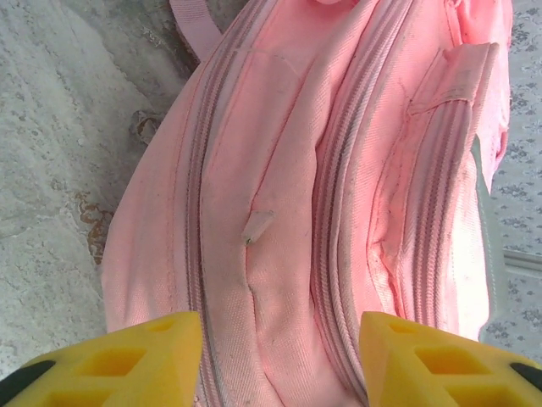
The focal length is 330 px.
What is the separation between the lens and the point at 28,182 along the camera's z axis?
0.166 m

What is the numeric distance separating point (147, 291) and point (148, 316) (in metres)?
0.011

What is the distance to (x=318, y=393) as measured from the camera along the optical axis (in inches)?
4.75

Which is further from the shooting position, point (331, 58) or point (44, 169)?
point (44, 169)

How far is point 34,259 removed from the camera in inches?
6.75

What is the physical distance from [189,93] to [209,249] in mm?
67

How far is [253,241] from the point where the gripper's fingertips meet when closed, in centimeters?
3.3

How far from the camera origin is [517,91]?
52.8 centimetres

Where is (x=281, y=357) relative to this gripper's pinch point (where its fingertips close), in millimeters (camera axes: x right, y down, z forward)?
(1, 20, 25)

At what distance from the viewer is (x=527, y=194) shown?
2.237ft

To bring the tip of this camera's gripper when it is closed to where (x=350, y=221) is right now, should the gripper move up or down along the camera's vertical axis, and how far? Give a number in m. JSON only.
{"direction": "up", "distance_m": 0.029}

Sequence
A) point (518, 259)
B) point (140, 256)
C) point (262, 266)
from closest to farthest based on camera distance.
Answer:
point (262, 266) < point (140, 256) < point (518, 259)

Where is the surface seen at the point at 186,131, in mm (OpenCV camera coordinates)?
(-36, -29, 134)

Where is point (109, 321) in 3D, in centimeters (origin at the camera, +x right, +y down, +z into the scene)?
(-7.6, 5.4, 15.1)

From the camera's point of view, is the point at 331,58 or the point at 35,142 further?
the point at 35,142

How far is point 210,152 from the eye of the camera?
12.6 centimetres

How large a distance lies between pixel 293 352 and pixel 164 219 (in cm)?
7.1

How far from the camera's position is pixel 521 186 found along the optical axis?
67.1 centimetres

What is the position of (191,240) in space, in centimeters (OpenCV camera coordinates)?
(-3.2, 1.4, 12.6)

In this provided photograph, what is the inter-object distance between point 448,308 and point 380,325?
59 mm

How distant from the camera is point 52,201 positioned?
174 mm

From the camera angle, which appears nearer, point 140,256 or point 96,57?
point 140,256

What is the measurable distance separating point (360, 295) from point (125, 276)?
0.324 ft

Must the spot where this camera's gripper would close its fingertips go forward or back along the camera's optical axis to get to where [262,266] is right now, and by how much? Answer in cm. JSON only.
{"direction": "forward", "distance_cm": 2.4}

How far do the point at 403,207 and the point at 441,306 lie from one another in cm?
3.8

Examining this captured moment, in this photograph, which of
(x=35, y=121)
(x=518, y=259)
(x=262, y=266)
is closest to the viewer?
(x=262, y=266)

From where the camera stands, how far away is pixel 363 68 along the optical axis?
0.124 m
